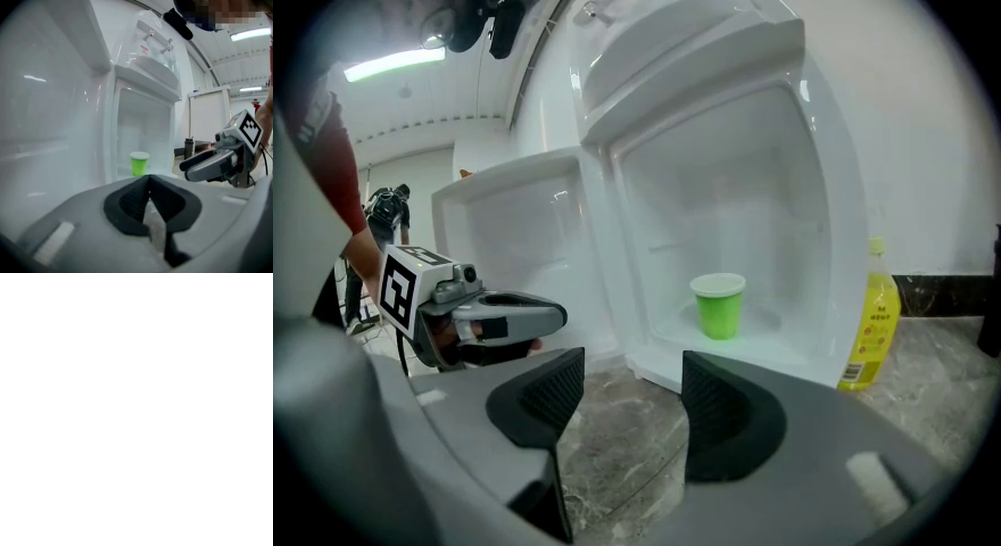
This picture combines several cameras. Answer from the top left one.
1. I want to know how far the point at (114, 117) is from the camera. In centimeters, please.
Approximately 19.2 centimeters
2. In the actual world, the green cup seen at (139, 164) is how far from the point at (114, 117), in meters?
Approximately 0.167 meters
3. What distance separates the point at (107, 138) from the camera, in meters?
Approximately 0.163 meters
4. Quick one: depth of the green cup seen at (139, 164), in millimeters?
Approximately 259 millimeters
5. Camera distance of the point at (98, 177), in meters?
Approximately 0.138 meters
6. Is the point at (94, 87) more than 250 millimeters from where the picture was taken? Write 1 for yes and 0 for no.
0
